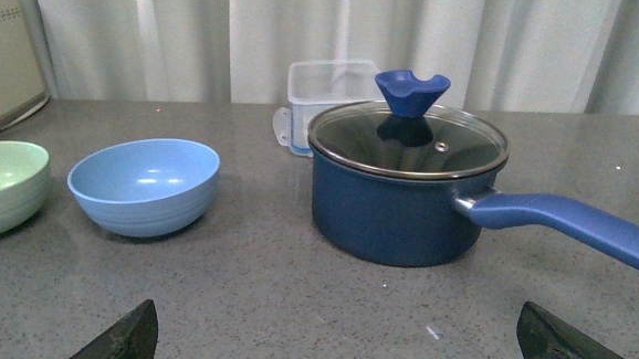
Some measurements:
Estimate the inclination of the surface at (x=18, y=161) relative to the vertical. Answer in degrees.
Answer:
20 degrees
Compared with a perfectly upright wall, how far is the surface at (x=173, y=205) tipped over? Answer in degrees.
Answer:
13 degrees
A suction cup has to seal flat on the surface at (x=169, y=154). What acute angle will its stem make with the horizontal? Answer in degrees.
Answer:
15 degrees
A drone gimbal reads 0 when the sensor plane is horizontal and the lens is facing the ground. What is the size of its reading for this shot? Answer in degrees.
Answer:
64 degrees
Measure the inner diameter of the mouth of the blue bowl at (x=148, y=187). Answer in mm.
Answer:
124 millimetres
